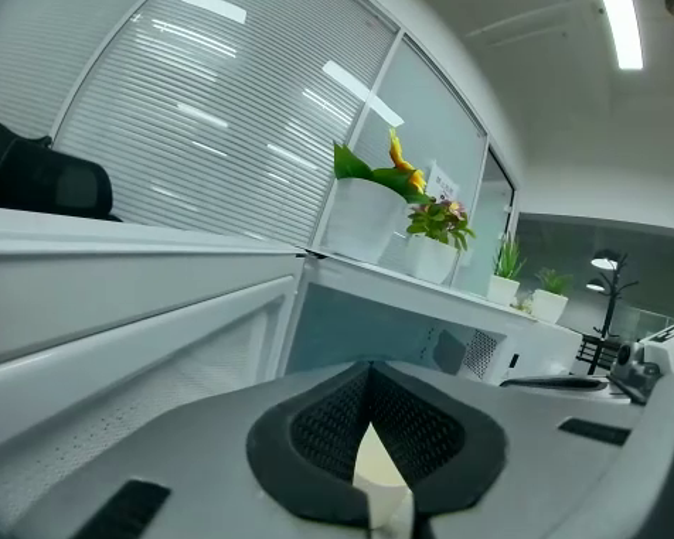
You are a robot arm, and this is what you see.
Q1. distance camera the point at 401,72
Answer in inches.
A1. 34.7 inches

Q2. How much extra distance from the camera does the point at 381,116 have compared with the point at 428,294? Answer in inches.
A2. 25.9 inches

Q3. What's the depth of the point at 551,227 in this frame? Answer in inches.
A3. 62.9 inches

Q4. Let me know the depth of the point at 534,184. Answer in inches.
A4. 66.6 inches

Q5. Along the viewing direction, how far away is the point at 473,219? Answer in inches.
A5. 59.1 inches

